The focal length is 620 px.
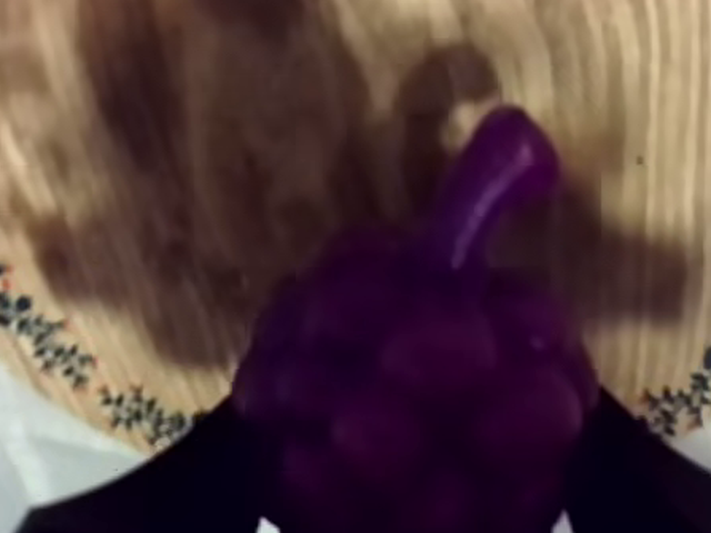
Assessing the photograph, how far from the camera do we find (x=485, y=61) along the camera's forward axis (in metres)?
0.119

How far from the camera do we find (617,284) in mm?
137

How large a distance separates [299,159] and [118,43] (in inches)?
2.00

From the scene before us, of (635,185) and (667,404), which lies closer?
(635,185)

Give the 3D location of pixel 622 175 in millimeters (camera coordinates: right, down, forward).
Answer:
(58, -20, 126)

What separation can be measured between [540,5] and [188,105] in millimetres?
78

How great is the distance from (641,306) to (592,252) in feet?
0.065

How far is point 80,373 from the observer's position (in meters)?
0.172

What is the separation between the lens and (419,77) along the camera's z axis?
123 mm

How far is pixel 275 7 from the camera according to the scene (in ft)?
0.392

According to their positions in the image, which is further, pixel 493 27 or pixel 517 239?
pixel 517 239

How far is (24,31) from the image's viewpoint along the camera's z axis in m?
0.127

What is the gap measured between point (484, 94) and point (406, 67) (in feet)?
0.056

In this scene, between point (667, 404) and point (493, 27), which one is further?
point (667, 404)

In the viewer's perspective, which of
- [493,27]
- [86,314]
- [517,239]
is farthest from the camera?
[86,314]

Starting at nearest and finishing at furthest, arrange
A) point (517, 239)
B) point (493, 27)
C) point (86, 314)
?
1. point (493, 27)
2. point (517, 239)
3. point (86, 314)

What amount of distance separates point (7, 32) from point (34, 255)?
60mm

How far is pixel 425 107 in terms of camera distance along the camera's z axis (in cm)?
12.6

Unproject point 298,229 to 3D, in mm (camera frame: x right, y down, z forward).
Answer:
(-13, -9, 145)

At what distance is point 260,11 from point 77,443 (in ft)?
0.536

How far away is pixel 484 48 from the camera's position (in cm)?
11.7

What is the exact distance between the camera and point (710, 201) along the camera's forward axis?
12.3 centimetres

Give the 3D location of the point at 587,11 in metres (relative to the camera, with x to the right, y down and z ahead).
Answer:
(0.045, -0.051, 0.109)
